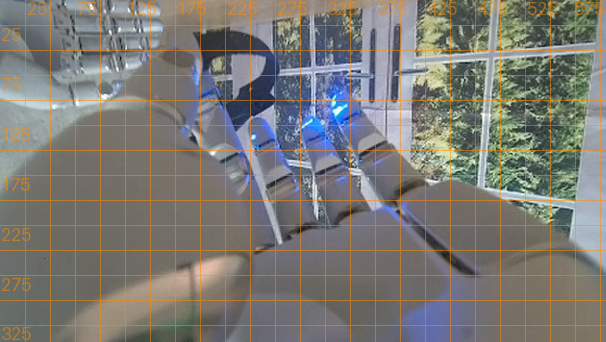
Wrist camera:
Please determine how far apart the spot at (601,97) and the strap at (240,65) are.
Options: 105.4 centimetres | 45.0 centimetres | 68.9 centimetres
68.9 centimetres
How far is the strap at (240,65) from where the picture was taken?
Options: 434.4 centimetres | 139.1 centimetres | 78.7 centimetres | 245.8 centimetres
78.7 centimetres
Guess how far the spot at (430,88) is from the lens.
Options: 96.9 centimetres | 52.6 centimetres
52.6 centimetres
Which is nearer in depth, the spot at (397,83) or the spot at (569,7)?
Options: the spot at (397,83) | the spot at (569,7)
the spot at (569,7)
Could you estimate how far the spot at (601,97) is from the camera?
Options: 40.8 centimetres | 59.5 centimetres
40.8 centimetres
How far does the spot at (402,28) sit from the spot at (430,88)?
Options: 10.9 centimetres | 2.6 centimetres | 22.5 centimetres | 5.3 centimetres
10.9 centimetres
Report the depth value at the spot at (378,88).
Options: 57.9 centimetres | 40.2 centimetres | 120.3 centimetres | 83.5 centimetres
57.9 centimetres
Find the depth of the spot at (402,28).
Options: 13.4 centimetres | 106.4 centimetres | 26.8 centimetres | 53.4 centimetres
53.4 centimetres
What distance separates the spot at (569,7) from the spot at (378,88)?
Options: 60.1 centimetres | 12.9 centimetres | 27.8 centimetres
27.8 centimetres
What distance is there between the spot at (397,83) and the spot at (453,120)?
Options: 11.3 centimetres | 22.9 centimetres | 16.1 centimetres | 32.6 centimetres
11.3 centimetres
